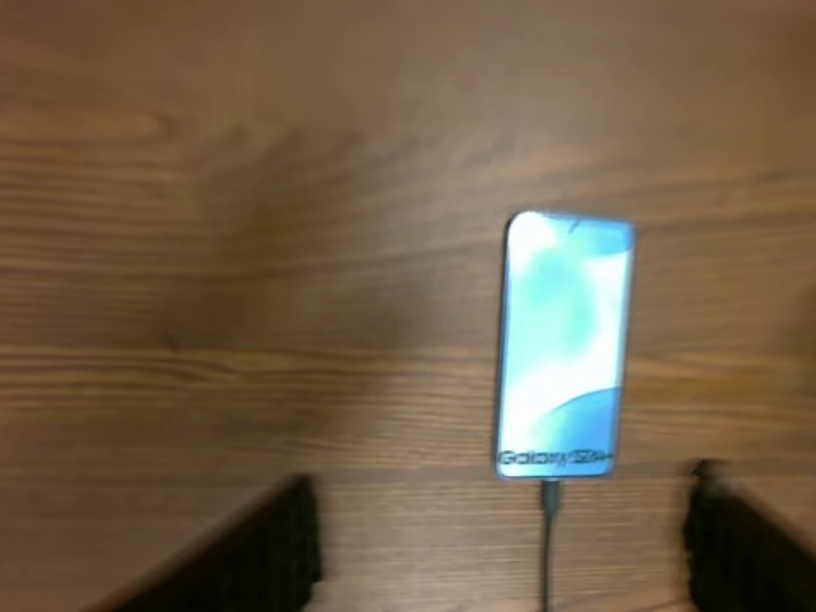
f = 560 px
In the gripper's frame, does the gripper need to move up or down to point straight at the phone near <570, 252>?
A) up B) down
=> B
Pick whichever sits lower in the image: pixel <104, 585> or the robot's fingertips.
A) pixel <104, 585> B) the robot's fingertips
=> A
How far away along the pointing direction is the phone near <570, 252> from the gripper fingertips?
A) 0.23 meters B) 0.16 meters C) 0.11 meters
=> A
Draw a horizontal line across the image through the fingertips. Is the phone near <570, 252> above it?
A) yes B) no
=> A
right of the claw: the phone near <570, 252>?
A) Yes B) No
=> A
